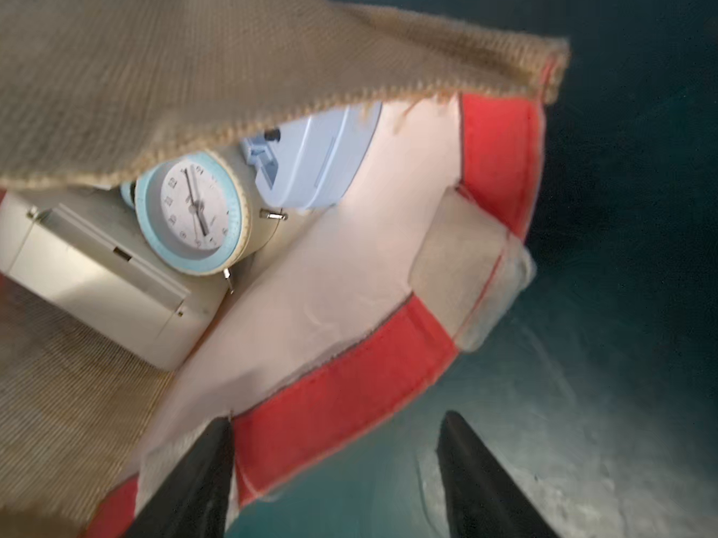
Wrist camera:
### Camera distance of pixel <530, 375>?
(A) 15.2 cm
(B) 21.5 cm
(A) 15.2 cm

### whether pixel <194, 270> is farther from the viewer than pixel <642, 19>
(A) No
(B) Yes
(B) Yes

### How far is pixel <659, 277> from me, looking through this camera?
(A) 39.7 cm
(B) 69.9 cm
(C) 22.5 cm
(D) 12.7 cm
(D) 12.7 cm

### Would you say pixel <607, 312> lies more than 20 cm from where the camera is?
(A) No
(B) Yes
(A) No

